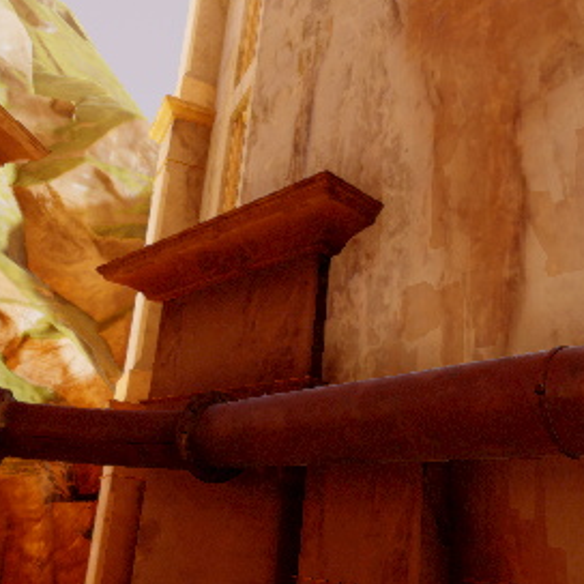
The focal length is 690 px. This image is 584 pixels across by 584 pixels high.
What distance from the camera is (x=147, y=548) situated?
643 centimetres

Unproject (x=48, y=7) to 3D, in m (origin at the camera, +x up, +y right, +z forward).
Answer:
(15.02, -13.00, 37.45)

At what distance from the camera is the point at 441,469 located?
14.3 ft

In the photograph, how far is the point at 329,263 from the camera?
6.00m

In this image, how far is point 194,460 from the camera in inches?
211

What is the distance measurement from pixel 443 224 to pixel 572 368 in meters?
2.32

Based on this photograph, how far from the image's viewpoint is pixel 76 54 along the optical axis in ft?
121

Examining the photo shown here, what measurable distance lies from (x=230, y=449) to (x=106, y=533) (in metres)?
8.75

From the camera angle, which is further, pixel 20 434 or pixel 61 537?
pixel 61 537

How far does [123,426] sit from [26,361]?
38.7ft

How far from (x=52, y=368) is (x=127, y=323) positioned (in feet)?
15.8

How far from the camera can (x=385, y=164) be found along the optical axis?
19.3ft

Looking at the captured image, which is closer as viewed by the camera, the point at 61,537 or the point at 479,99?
the point at 479,99

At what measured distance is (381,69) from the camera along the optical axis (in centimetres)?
630

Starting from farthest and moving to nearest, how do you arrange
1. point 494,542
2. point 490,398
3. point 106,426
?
point 106,426, point 494,542, point 490,398

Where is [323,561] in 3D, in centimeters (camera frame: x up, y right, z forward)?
(-186, 21, 461)

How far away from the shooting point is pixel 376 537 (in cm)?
433

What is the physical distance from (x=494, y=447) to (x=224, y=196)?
11.0 metres

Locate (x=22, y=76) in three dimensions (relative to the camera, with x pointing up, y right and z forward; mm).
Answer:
(7537, -9529, 24693)

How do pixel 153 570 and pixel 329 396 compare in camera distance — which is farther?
pixel 153 570

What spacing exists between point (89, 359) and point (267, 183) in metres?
12.8

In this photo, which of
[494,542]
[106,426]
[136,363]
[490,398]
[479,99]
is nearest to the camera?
[490,398]

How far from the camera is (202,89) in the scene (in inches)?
632
